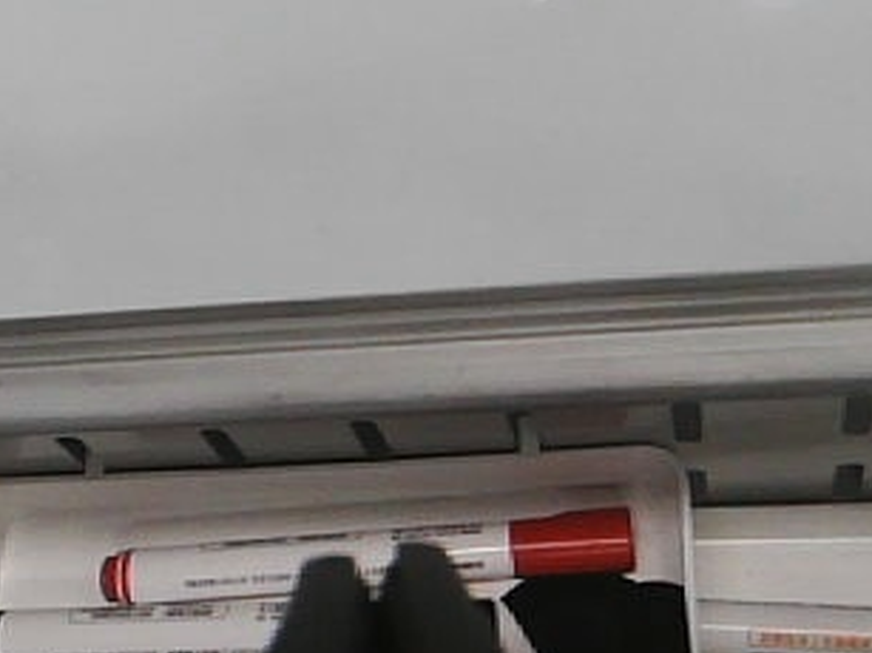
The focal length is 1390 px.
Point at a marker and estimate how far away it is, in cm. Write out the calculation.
Location: (583, 540)
Opposite edges: (99, 575), (632, 539)
Size in the image = √((632 - 99)² + (575 - 539)²) = 534 px
True size ≈ 14.2 cm
Distance = focal length × true size / size in the image = 1390 × 14.2 / 534 = 37.0 cm
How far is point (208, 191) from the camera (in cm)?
21.8
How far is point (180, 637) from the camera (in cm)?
36.4
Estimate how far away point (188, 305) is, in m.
0.22
